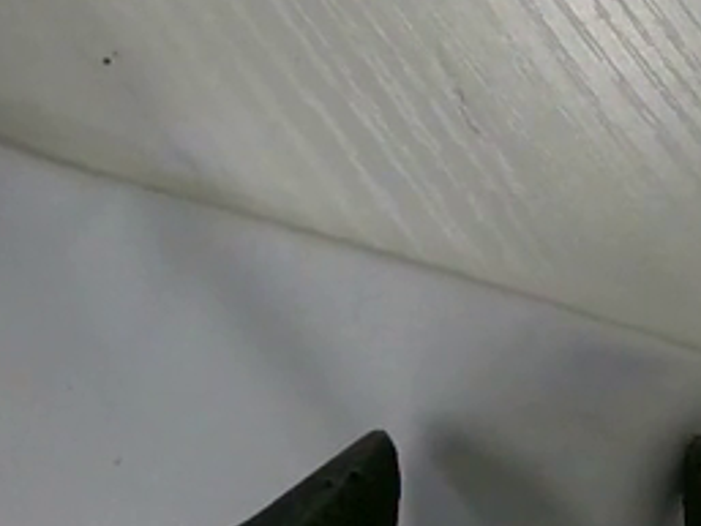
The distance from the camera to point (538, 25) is 15 centimeters.
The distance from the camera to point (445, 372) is 16 centimeters.
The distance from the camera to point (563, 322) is 15 centimeters.
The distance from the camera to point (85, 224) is 18 centimeters.
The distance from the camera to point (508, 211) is 15 centimeters.
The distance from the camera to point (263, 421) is 17 centimeters.
